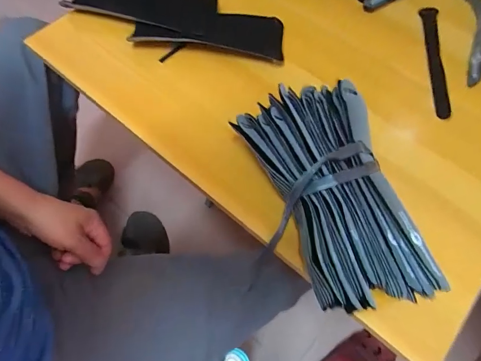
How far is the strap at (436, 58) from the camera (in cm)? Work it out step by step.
Edges: (427, 7), (446, 119)
Physical size ≈ 15.2 cm
Size in the image = √((446 - 427)² + (119 - 7)²) = 114 px
Focal length ≈ 350 px
Distance from the camera = focal length × physical size / size in the image = 350 × 15.2 / 114 = 46.7 cm
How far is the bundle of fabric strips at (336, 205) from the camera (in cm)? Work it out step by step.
Edges: (282, 84), (389, 295)
Physical size ≈ 22.7 cm
Size in the image = √((389 - 282)² + (295 - 84)²) = 237 px
Distance from the camera = focal length × physical size / size in the image = 350 × 22.7 / 237 = 33.5 cm
